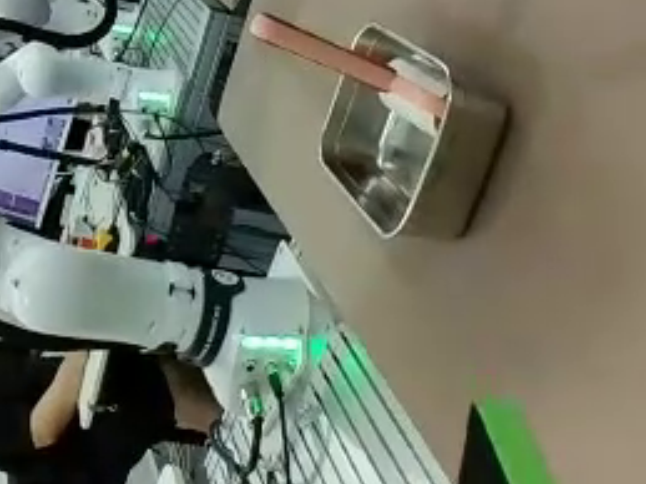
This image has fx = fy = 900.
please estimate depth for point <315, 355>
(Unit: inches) Roughly 44.9 inches from the viewpoint.
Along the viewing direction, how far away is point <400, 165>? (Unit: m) I'd say 0.742 metres.
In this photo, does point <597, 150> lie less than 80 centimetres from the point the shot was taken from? yep
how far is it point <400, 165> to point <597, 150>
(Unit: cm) Around 23.9 centimetres, point to point.
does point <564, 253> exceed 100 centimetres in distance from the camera nope
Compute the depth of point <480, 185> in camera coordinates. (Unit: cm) Point <480, 185> sits about 61.7 centimetres away.
